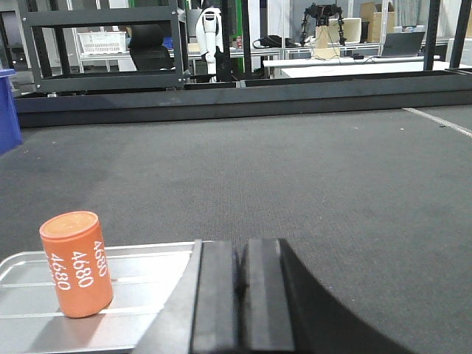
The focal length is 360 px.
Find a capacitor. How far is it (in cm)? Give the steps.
Position in the image: (76, 263)
Edges: (65, 213), (93, 314)
Apparent span = √((93 - 65)² + (314 - 213)²) = 105 px
Real span ≈ 9.0 cm
Depth = focal length · real span / apparent span = 360 · 9.0 / 105 = 30.9 cm
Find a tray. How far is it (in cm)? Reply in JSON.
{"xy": [147, 291], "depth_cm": 34.2}
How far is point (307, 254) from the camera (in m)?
0.386
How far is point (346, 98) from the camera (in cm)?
98.9
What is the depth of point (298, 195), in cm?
52.5
